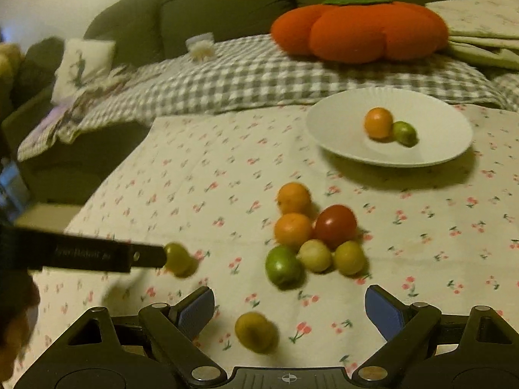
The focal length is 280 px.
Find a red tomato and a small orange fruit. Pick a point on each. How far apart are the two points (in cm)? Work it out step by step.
Red tomato: at (335, 224), depth ≈ 23.0 cm
Small orange fruit: at (293, 229), depth ≈ 23.9 cm
Difference in the image plane ≈ 3.5 cm
Depth difference = 23.9 - 23.0 = 0.9 cm
Distance = sqrt(difference in the image plane^2 + depth difference^2) = sqrt(3.5^2 + 0.9^2) = 3.6 cm
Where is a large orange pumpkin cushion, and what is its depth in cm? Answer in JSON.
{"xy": [399, 31], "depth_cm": 36.3}
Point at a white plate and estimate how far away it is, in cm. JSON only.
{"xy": [335, 119], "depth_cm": 36.1}
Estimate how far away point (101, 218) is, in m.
0.338
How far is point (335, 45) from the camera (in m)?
0.392
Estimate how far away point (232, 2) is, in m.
0.776
